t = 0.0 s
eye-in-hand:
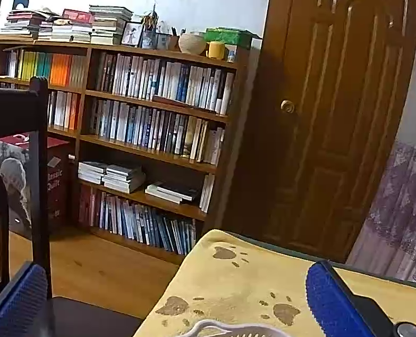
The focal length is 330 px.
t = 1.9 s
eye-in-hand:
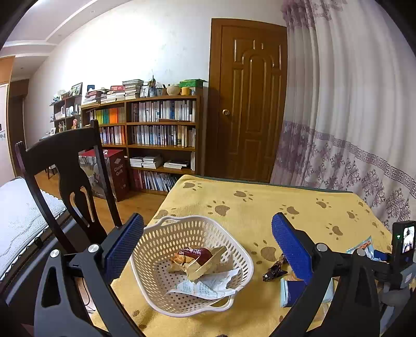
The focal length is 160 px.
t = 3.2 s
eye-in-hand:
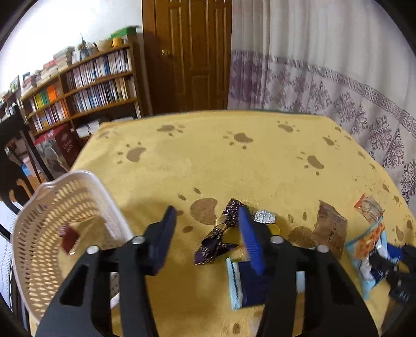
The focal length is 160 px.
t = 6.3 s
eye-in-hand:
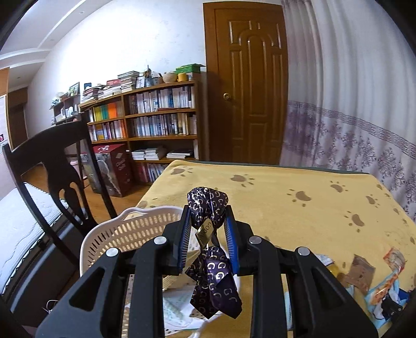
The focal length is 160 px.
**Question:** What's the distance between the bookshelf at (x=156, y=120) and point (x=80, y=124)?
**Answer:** approximately 3.6 feet

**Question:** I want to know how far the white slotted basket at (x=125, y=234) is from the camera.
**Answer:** approximately 0.6 feet

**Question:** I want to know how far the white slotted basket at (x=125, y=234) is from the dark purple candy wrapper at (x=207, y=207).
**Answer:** approximately 0.5 feet

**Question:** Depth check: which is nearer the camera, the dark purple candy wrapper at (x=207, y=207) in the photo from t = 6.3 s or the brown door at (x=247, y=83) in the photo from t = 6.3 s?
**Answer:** the dark purple candy wrapper

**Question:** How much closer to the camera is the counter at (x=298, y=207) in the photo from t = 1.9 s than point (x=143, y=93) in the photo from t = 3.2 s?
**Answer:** 2.8 feet

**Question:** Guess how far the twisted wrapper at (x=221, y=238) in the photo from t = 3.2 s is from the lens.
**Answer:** approximately 0.5 feet

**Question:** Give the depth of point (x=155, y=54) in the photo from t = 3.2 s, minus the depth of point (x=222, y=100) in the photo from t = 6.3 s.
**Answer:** -1.1 feet

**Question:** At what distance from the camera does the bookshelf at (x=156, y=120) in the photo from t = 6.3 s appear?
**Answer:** approximately 5.0 feet

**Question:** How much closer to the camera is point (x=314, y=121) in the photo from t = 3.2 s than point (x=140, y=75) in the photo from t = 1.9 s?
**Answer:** 3.6 feet

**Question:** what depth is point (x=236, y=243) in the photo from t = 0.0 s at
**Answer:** approximately 1.9 feet

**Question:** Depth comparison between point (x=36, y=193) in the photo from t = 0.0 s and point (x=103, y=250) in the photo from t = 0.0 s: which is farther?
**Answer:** point (x=103, y=250) in the photo from t = 0.0 s

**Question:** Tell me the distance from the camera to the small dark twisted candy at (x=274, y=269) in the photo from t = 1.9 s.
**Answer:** approximately 0.8 feet

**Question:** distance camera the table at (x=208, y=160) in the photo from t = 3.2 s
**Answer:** approximately 0.9 feet

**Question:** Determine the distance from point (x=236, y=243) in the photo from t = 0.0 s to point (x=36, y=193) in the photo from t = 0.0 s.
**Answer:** approximately 1.4 feet

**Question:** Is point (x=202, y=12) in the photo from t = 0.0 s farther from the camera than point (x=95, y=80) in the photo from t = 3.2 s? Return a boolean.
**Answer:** true

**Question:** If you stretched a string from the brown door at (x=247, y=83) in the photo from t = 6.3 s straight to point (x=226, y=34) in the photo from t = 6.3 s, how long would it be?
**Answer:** approximately 1.9 feet

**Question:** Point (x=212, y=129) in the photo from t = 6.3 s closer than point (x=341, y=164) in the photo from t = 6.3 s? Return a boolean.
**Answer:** false

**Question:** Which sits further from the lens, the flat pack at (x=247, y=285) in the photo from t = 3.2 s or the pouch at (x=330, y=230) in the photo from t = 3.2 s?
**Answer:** the pouch

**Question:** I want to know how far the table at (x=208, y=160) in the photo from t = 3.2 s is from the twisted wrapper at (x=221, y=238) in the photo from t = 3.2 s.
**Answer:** approximately 0.5 feet

